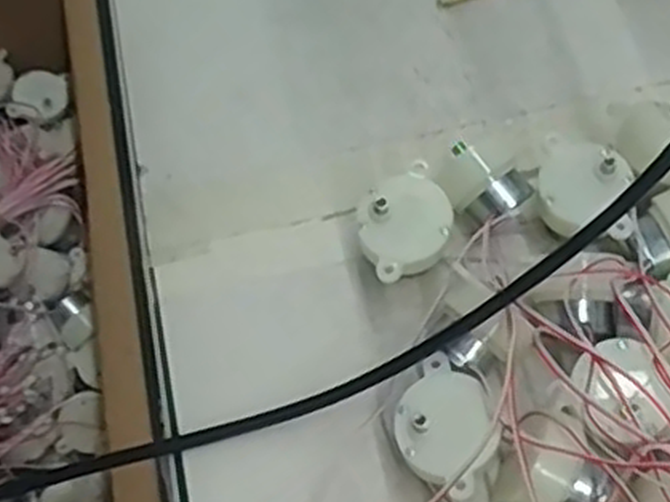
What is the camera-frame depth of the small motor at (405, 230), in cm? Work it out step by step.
Edges: (359, 249), (450, 203)
Actual span across the line of sight ≈ 3.5 cm
Span in the image = √((450 − 359)² + (249 − 203)²) = 102 px
Focal length ≈ 910 px
Depth = focal length × actual span ÷ span in the image = 910 × 3.5 ÷ 102 = 31.2 cm
